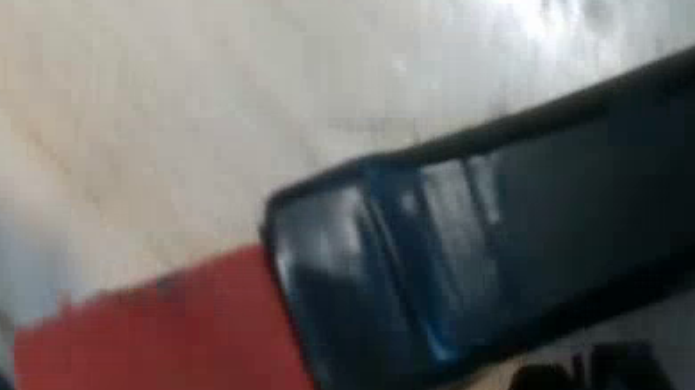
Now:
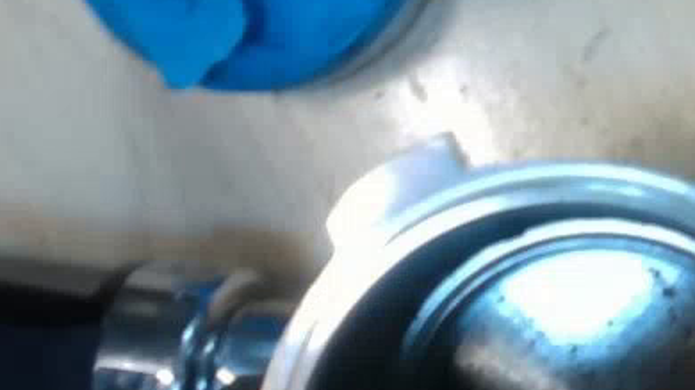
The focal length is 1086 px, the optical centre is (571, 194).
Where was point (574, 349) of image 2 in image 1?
out of view
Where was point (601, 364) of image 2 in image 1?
out of view
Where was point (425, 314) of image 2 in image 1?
out of view
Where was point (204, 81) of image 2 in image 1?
out of view
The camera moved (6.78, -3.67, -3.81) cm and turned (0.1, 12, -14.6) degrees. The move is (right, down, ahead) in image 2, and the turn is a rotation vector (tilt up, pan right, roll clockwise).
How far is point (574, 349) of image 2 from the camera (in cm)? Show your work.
Match in image 1: out of view, so can't triangulate
Depth by eye ≈ 11.2 cm
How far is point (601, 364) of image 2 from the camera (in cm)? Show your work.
Match in image 1: out of view, so can't triangulate
Depth by eye ≈ 11.2 cm
